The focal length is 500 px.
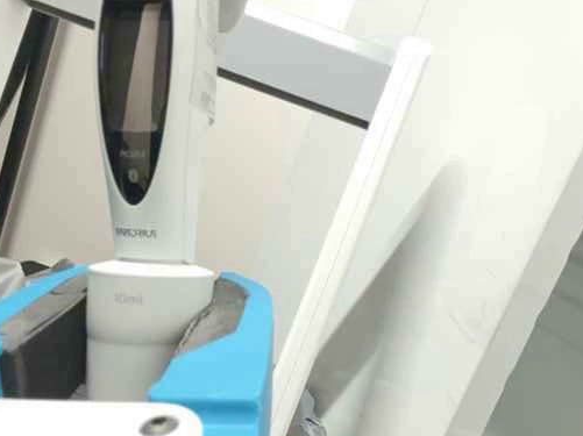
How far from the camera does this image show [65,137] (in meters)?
1.173

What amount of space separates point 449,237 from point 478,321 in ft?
0.209

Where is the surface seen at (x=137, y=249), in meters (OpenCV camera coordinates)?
(-0.035, 0.007, 0.118)

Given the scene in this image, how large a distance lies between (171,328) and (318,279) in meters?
0.197

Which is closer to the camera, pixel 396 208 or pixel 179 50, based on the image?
pixel 179 50

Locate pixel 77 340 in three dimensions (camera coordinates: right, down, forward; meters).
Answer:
(-0.046, 0.027, 0.113)

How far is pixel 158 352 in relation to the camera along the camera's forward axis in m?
0.112

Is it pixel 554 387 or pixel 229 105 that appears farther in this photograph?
pixel 229 105

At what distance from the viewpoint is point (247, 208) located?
3.639 feet

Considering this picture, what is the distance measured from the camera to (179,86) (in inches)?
4.47

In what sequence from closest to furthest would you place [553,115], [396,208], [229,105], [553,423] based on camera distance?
[553,115] → [396,208] → [553,423] → [229,105]

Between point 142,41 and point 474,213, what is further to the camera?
point 474,213

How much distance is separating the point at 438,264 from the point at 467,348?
6.2 centimetres

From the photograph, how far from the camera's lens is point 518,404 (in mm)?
567

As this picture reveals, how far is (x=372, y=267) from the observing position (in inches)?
15.88

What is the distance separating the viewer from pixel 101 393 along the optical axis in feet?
0.372

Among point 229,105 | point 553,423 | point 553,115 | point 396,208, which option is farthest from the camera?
point 229,105

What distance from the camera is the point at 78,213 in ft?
3.880

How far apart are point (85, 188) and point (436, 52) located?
3.150 feet

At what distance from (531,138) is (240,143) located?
846 millimetres

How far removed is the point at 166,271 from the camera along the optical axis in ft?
0.370

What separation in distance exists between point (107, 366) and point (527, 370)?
0.577m

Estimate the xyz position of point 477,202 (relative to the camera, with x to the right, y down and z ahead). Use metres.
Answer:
(0.121, -0.010, 0.325)
